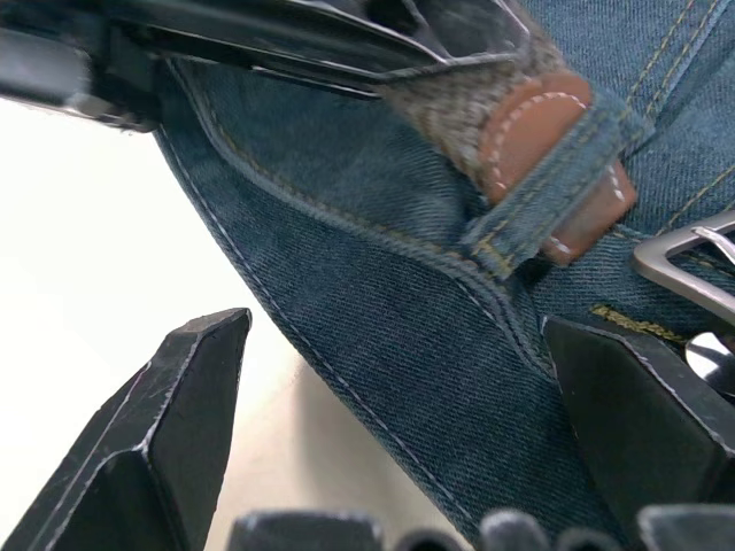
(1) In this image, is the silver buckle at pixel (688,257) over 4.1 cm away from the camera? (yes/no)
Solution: Yes
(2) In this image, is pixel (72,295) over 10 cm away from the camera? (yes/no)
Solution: Yes
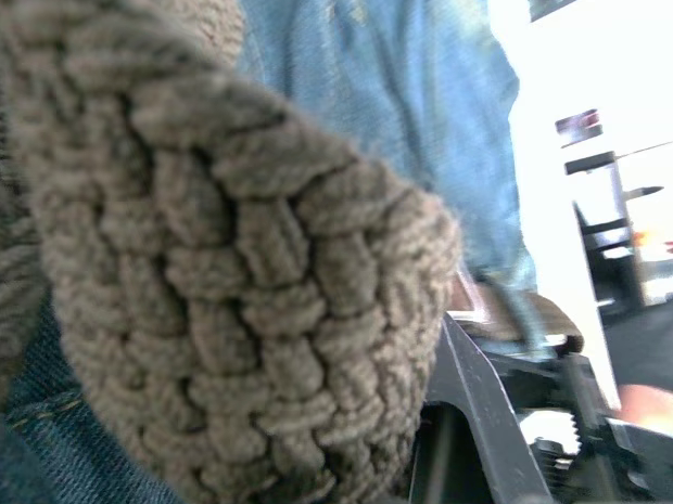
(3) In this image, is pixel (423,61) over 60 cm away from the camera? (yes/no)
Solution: No
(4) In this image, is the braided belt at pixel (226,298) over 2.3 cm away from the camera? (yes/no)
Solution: Yes
